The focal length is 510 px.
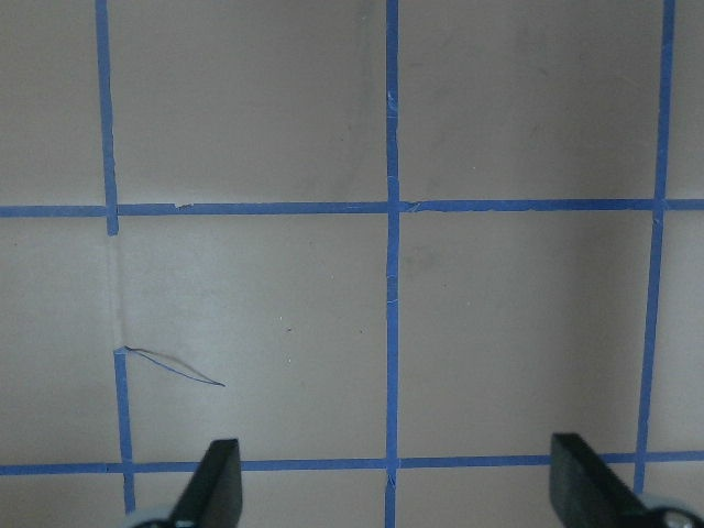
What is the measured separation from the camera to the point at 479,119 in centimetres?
44.4

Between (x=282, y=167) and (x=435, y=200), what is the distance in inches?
5.39

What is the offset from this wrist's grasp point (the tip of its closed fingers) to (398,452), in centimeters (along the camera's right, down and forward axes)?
(3.0, 12.0, 32.1)

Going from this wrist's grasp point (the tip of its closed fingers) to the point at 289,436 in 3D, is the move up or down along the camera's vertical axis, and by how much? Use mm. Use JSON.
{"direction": "down", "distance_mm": 103}

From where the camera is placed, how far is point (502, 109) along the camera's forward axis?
44.3 cm

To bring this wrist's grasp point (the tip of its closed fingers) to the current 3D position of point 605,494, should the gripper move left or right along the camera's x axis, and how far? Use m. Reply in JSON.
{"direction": "right", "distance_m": 0.044}

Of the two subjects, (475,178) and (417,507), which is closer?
(475,178)

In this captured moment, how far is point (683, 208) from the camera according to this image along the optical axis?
1.503 ft

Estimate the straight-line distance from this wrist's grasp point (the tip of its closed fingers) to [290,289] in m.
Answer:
0.308

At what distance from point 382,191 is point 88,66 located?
0.270 m

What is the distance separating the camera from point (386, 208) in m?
0.452

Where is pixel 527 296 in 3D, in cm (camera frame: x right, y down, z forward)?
(15.7, 2.9, 46.5)

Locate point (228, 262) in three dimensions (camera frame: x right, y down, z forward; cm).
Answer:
(-11.2, -0.2, 45.4)

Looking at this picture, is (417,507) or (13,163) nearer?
(13,163)

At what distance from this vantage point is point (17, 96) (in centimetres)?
43.2

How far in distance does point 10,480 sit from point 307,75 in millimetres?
462

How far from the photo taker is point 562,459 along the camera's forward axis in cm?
13.6

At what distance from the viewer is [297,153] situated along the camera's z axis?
1.455ft

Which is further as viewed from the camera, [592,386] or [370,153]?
[592,386]

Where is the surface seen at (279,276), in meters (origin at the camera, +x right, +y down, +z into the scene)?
(-0.066, 0.011, 0.457)

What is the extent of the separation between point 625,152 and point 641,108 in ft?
0.131

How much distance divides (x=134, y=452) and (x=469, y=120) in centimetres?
42.8

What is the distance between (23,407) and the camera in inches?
18.39

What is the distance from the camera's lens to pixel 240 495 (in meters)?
0.147

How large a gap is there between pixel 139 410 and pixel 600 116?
490mm
